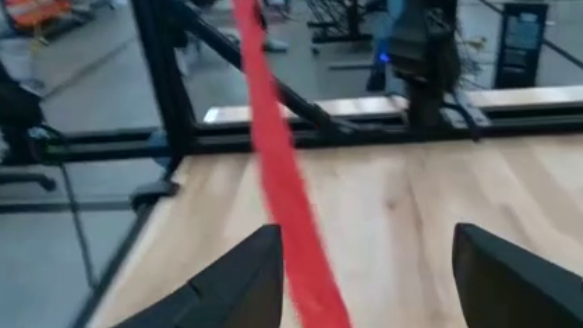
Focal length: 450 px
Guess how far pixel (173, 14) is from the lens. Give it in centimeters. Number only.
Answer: 59.8
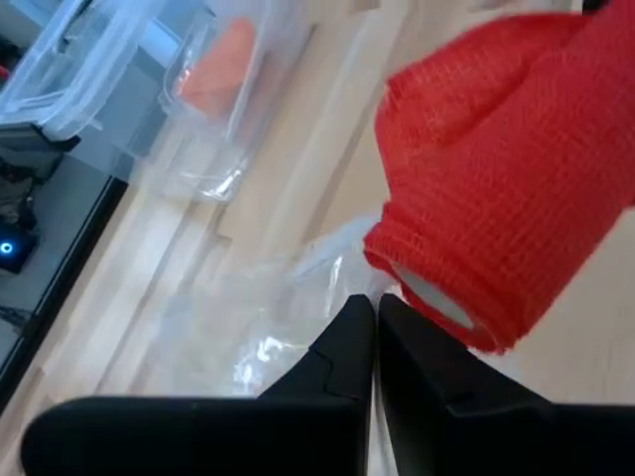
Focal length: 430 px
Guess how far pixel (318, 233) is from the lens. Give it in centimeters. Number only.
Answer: 32.1
